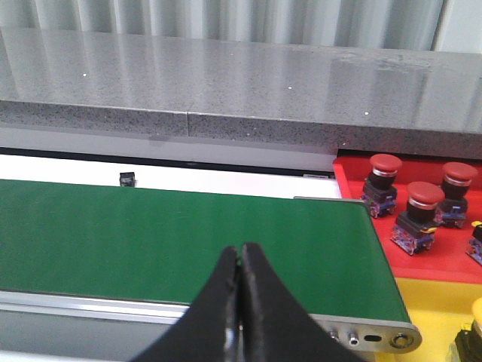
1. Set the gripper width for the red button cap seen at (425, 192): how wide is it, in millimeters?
About 35 mm.
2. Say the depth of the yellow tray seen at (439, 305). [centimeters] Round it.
35 cm.
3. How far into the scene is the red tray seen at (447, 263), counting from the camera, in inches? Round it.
I'd estimate 16 in.
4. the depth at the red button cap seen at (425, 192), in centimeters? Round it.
Roughly 39 cm from the viewpoint.
